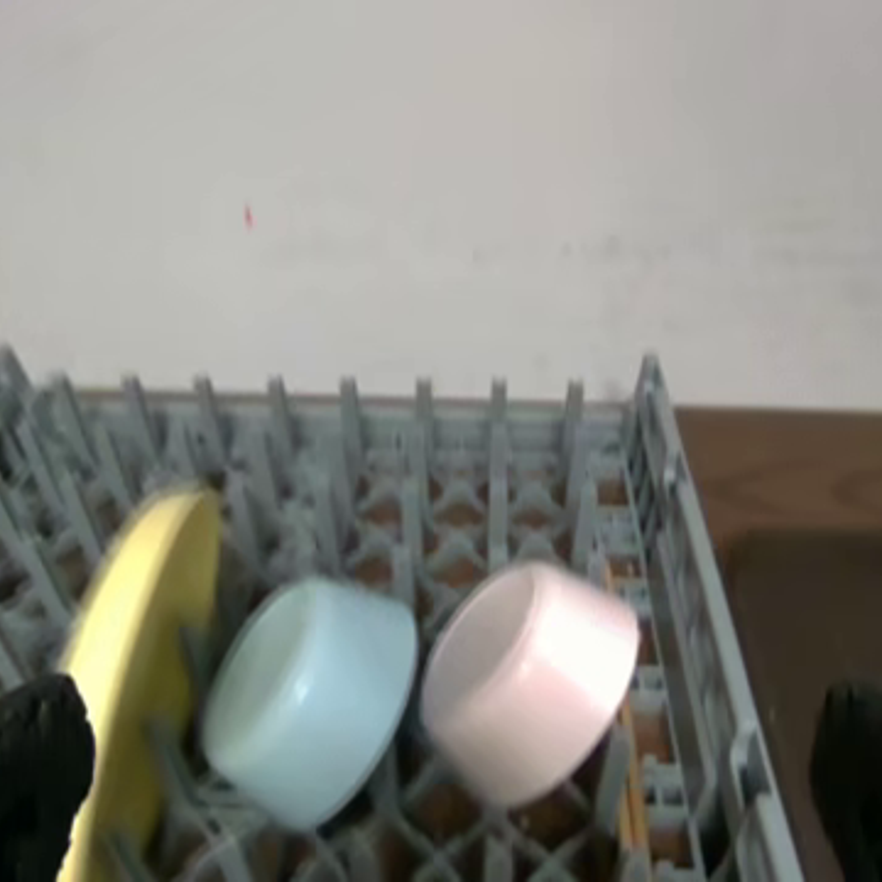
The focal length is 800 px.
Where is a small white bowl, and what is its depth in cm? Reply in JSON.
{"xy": [312, 687], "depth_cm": 33.7}
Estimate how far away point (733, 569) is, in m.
0.531
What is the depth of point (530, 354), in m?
0.661
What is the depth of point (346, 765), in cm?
33.8
